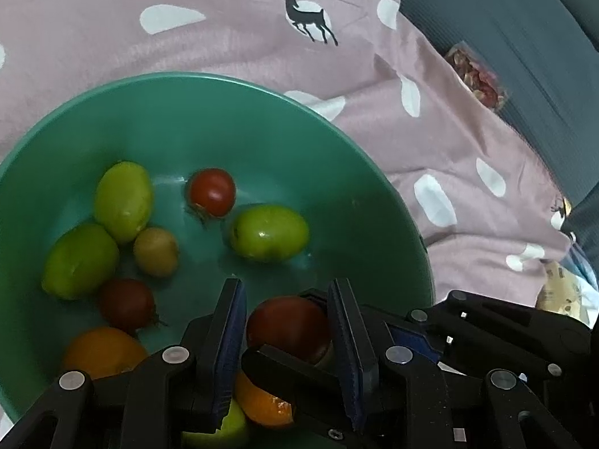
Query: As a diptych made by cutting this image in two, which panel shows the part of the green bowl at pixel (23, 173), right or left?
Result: left
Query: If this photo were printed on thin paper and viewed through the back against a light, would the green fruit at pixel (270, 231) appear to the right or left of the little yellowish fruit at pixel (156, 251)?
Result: left
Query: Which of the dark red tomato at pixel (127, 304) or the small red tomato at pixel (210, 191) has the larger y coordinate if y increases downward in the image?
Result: the dark red tomato
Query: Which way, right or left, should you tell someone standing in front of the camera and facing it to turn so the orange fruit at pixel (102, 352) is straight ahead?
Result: right
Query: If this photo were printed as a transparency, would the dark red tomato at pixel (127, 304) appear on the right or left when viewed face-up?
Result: left
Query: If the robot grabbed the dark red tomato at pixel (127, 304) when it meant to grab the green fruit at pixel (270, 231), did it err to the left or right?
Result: left
